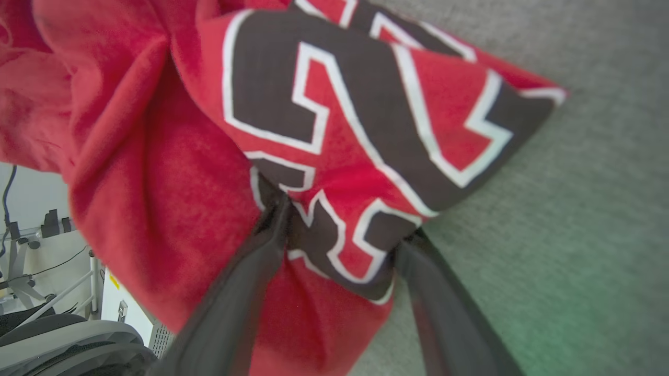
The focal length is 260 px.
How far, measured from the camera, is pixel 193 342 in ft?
0.181

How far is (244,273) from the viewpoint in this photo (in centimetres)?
7.2

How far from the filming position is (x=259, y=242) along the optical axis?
81 millimetres

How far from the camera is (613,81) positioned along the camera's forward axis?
0.054 m
